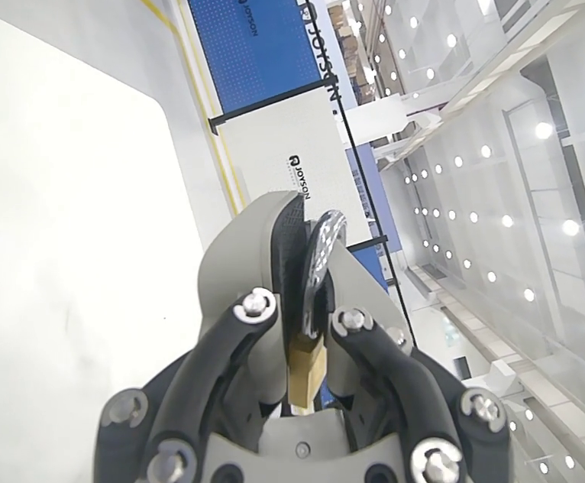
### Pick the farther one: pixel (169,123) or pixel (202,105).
pixel (202,105)

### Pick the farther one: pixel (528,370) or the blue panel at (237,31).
pixel (528,370)

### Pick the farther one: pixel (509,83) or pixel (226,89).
pixel (509,83)

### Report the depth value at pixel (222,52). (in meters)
approx. 3.24 metres

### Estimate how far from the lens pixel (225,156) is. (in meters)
approx. 3.38 metres

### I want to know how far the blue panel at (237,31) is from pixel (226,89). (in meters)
approx. 0.51 metres

